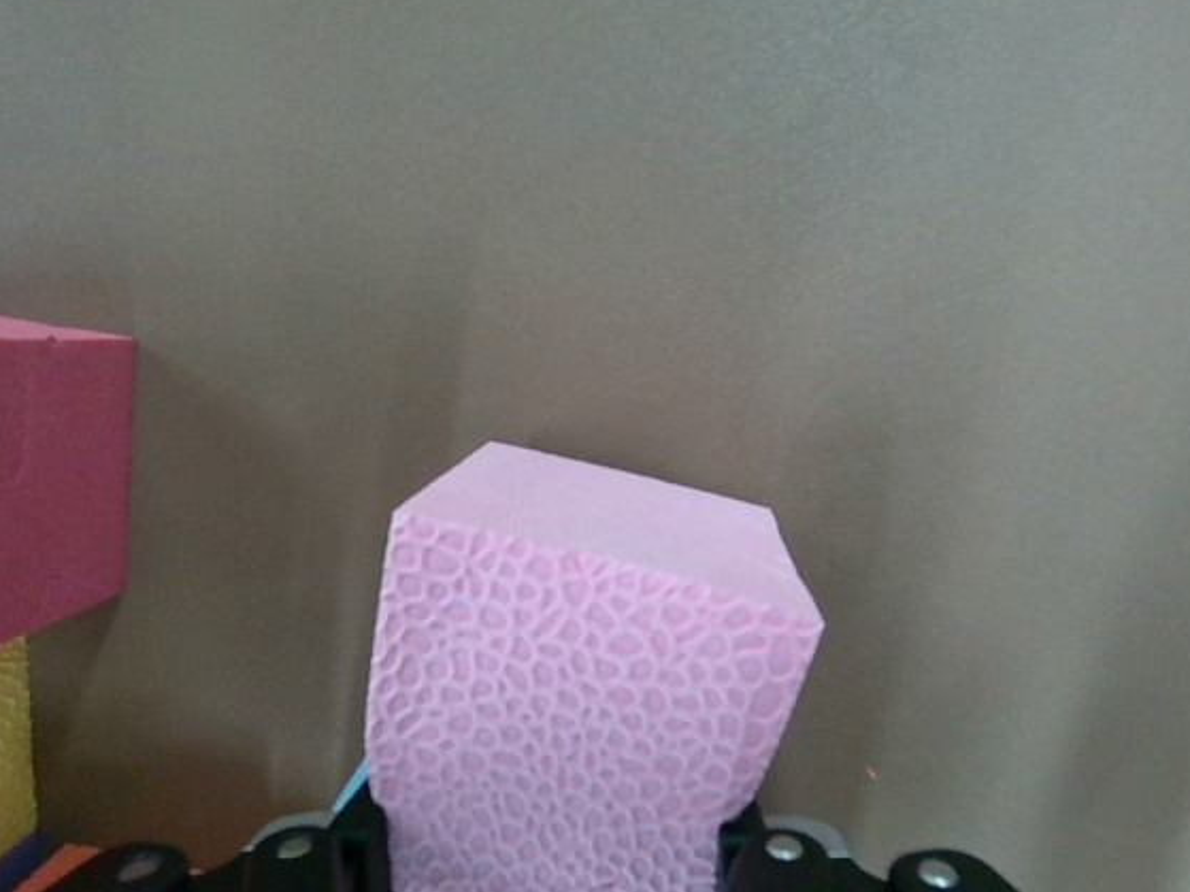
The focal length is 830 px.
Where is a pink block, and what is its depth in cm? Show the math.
Pixel: (597, 633)
Edges: (376, 645), (773, 750)
Size in pixels = sqrt((773 - 376)**2 + (750 - 645)**2) = 411 px
Real size ~ 6.0 cm
Depth = focal length * real size / size in pixels = 830 * 6.0 / 411 = 12.1 cm
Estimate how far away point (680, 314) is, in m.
0.171
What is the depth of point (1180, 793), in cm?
18.4
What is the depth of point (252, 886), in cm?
10.5
